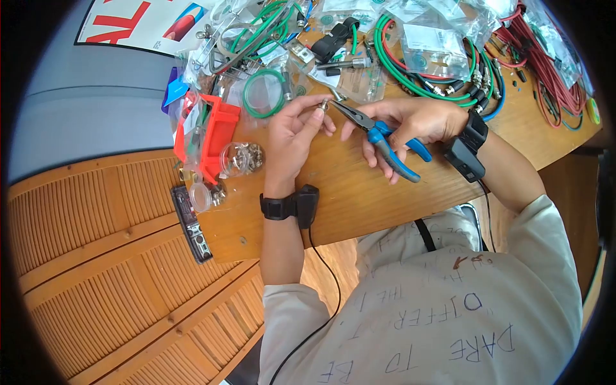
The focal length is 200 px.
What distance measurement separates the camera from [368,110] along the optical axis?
0.780 feet

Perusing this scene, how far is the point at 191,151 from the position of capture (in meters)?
0.318

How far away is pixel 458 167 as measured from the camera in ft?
0.650

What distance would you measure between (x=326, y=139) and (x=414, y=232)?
0.889ft

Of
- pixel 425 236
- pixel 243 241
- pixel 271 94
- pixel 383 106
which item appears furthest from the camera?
pixel 243 241

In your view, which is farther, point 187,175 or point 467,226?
point 187,175

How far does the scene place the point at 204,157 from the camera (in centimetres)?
32.9

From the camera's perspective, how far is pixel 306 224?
1.103ft

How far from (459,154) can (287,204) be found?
0.852 feet

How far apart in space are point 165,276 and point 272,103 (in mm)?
824

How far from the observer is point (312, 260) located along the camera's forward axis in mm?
1255

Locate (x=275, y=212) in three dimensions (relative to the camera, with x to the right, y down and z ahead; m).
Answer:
(-0.055, 0.020, 0.303)

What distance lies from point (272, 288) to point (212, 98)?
374 mm

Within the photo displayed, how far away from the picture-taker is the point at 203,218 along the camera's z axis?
489 millimetres

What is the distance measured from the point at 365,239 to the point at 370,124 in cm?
32.4

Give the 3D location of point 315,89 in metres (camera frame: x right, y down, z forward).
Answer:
(0.007, -0.192, 0.304)

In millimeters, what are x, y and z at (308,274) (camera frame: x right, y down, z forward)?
(-18, 503, 1282)

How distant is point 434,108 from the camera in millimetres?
184

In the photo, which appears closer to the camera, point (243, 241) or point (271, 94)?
point (271, 94)

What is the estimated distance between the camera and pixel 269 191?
29.1 cm

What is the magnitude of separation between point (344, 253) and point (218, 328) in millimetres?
871

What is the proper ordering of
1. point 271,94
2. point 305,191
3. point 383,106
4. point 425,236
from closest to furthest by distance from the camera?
point 383,106 < point 305,191 < point 271,94 < point 425,236

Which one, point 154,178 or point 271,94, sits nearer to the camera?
point 271,94
